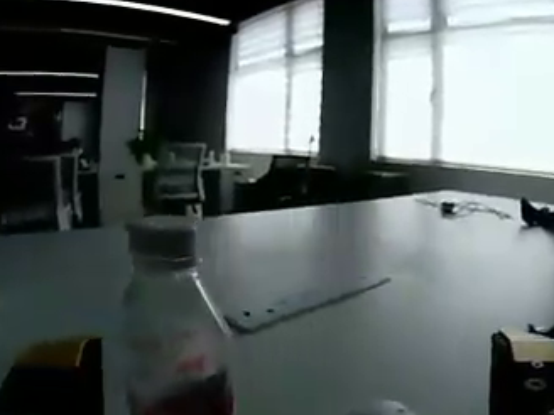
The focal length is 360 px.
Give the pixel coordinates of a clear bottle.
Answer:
(176,366)

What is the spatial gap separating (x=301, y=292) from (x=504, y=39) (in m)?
2.492

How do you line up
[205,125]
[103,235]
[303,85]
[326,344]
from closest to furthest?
[326,344] < [103,235] < [303,85] < [205,125]

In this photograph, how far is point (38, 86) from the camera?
4.419 m

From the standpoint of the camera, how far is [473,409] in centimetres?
23.8

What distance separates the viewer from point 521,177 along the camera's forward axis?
1975mm

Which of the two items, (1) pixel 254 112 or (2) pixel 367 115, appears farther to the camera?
(1) pixel 254 112

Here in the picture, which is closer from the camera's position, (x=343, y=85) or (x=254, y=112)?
(x=343, y=85)

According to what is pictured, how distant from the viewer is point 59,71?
457.5 cm

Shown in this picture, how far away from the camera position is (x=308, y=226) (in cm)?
94.1

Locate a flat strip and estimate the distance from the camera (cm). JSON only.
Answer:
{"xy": [304, 302], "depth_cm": 47.8}

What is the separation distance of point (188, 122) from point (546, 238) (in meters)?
5.081

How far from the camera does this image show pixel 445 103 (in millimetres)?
2412

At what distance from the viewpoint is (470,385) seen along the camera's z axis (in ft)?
0.894

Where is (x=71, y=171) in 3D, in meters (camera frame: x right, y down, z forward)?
(-1.412, -0.233, 2.171)

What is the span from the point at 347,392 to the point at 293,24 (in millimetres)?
3996

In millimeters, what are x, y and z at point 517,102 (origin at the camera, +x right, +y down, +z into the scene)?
(1632, -697, 1960)

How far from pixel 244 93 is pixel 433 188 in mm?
2722

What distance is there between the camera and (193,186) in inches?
128.30
